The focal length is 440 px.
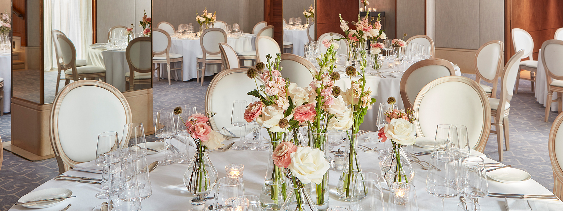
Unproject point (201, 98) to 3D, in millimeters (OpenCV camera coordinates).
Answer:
(-1234, -110, 6831)

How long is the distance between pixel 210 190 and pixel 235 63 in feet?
16.3

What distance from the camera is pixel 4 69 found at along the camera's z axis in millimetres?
5519

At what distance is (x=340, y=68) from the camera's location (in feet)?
15.0

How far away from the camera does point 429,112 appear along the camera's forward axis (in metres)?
2.31

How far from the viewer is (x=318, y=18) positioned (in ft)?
26.0

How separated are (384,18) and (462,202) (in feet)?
26.3

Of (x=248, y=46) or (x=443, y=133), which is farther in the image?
(x=248, y=46)

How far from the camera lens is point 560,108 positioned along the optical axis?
5.19m

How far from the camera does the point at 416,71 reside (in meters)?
3.31

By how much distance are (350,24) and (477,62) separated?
347cm

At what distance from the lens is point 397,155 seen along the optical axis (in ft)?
4.54

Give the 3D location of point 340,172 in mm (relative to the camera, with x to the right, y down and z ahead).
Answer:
(220, 249, 1637)

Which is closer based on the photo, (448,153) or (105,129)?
(448,153)

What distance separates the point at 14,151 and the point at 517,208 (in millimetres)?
4120

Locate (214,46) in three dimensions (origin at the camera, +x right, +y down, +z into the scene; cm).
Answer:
(-119, -105, 785)

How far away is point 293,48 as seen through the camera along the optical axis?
827cm

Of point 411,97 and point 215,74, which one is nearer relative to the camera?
point 411,97

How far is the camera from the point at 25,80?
12.7ft

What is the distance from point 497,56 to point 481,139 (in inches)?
121

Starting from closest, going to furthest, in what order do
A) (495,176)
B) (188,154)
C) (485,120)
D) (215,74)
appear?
(495,176)
(188,154)
(485,120)
(215,74)

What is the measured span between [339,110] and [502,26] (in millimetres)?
8175

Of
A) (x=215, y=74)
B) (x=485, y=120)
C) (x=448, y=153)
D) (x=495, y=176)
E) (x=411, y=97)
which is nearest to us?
(x=448, y=153)
